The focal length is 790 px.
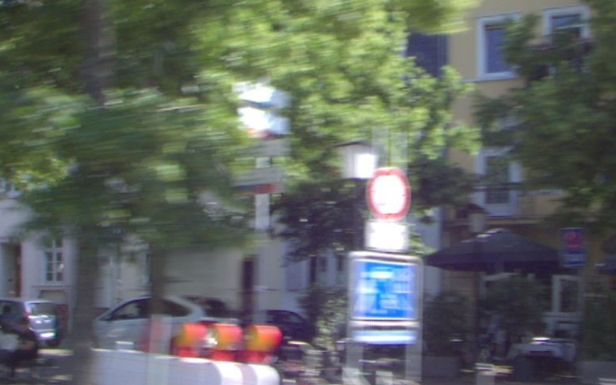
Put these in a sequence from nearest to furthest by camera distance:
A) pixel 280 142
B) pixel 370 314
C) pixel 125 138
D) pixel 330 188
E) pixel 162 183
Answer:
1. pixel 125 138
2. pixel 162 183
3. pixel 370 314
4. pixel 280 142
5. pixel 330 188

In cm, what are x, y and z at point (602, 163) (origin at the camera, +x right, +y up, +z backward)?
(526, 48, -1422)

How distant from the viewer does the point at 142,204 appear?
6045mm

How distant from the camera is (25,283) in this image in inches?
1204

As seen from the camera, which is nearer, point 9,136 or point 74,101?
point 9,136

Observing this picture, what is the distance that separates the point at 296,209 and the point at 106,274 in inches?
490

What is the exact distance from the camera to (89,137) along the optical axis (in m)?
5.44

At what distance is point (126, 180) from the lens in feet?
19.8

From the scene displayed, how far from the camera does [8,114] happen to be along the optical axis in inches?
204

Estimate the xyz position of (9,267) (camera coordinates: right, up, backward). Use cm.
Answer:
(-1208, -292, -3158)

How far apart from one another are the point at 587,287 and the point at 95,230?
20242mm

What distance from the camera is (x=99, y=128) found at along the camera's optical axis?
5.60 metres

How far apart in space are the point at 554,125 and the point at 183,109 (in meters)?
8.32

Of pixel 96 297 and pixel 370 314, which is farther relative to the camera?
pixel 370 314

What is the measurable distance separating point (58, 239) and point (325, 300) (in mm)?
13733

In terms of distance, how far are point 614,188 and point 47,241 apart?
12964mm

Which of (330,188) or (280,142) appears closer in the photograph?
(280,142)

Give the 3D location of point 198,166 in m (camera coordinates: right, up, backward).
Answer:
(-0.92, 0.19, -6.67)

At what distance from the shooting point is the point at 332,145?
40.5 ft

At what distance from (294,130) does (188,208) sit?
570cm

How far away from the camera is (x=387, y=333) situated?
17.8 metres

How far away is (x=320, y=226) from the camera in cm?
1820

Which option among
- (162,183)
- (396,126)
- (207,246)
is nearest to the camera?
(162,183)
